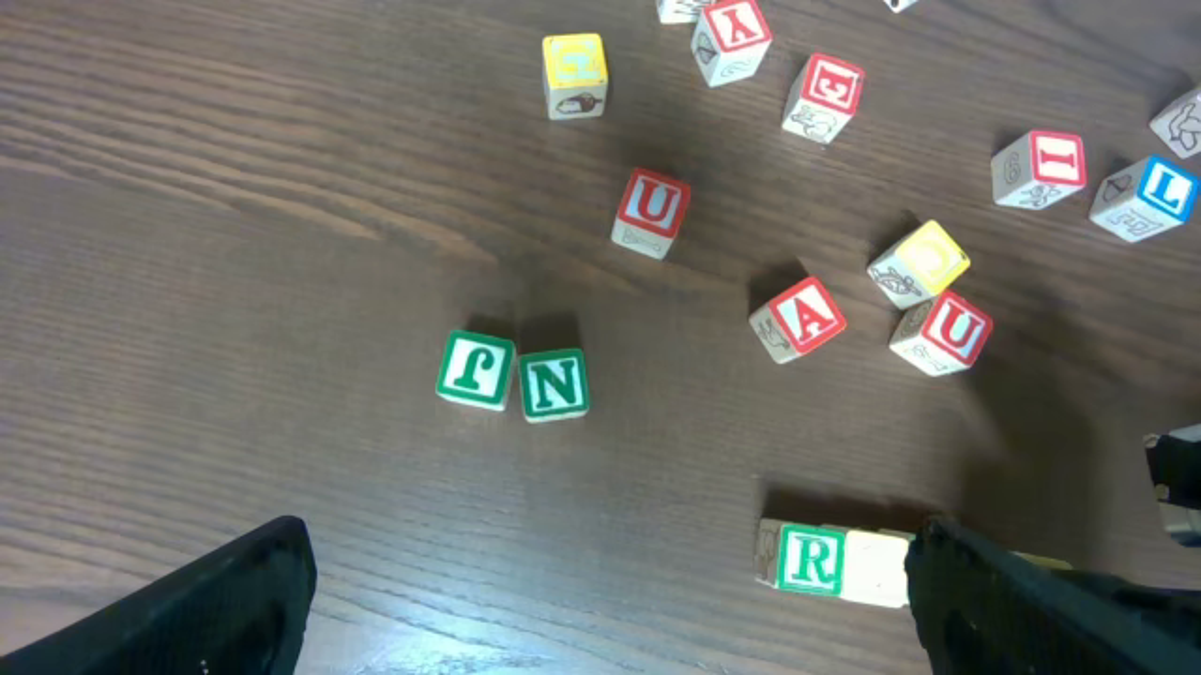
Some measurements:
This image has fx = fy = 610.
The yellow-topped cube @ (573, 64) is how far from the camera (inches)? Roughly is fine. 12 inches
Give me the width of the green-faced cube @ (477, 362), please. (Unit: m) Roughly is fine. 0.03 metres
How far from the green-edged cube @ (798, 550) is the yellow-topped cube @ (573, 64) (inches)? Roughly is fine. 10 inches
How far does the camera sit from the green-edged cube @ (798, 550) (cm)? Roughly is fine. 27 centimetres
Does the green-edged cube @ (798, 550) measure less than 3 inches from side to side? yes
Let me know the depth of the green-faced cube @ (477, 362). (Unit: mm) 273 millimetres
